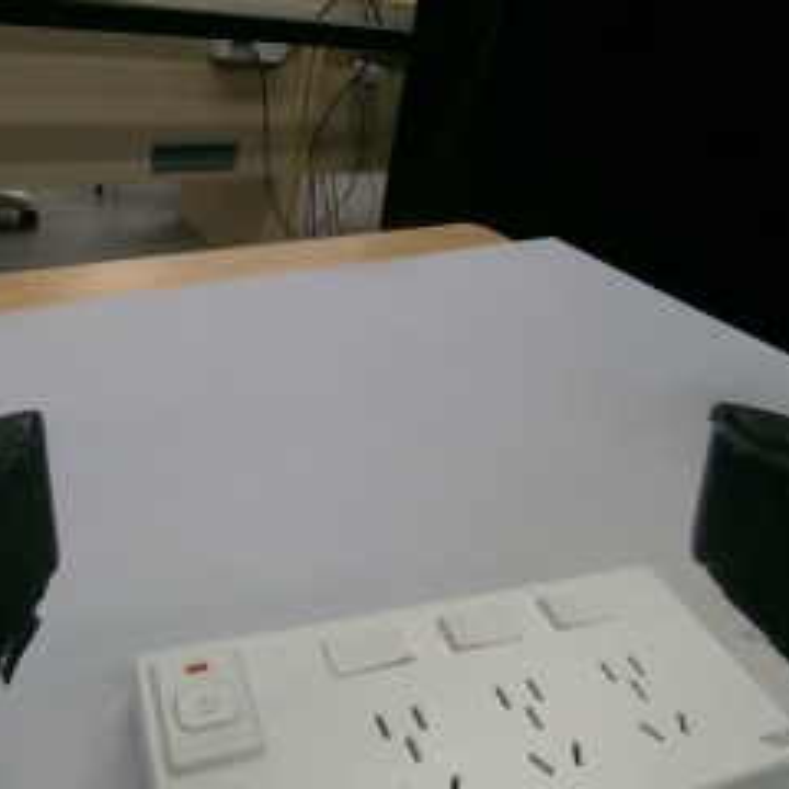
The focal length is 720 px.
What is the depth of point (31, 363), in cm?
40.3
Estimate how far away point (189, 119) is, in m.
1.515
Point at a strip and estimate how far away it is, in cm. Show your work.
Position in the image: (458, 692)
Edge pixels: (136, 678), (751, 678)
Apparent size = 751 − 136 = 615 px
Physical size ≈ 21.6 cm
Distance = focal length × physical size / apparent size = 720 × 21.6 / 615 = 25.3 cm
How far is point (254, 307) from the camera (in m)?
0.502
